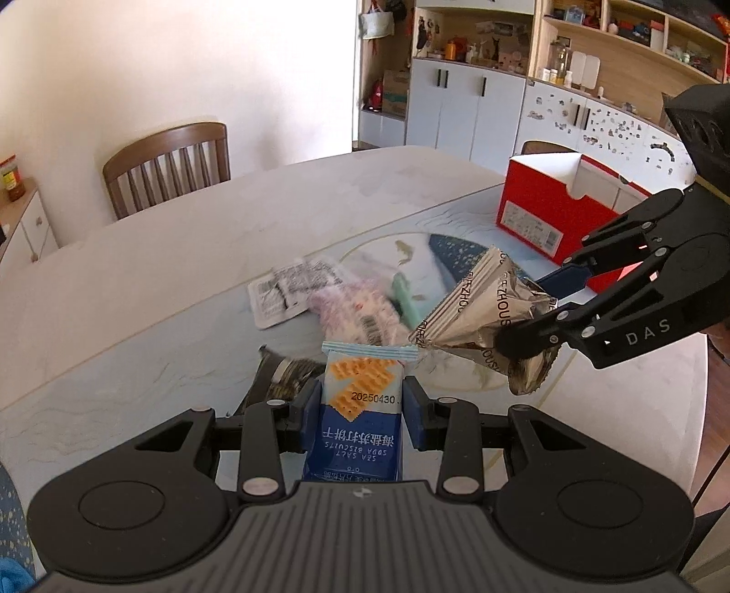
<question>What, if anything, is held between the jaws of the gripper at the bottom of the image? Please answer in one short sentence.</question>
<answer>The gripper is holding a blue packet with a picture of biscuits on it.</answer>
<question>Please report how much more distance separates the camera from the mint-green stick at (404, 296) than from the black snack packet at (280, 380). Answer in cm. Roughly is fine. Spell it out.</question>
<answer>twelve centimetres</answer>
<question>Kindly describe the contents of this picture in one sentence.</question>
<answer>The picture shows a table in a bright room with several packets, an open red and white box and black gripping devices, with a wooden chair and white cupboards in the background.</answer>
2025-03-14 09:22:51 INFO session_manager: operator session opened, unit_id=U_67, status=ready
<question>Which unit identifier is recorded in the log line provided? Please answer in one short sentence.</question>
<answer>The recorded unit identifier is U_67.</answer>
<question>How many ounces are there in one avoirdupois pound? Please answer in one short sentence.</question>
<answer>There are 16 ounces in one avoirdupois pound.</answer>
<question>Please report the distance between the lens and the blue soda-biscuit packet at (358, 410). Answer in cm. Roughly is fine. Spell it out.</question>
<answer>fourteen centimetres</answer>
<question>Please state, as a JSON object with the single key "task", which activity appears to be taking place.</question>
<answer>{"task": "picking up and handling packets on a table"}</answer>
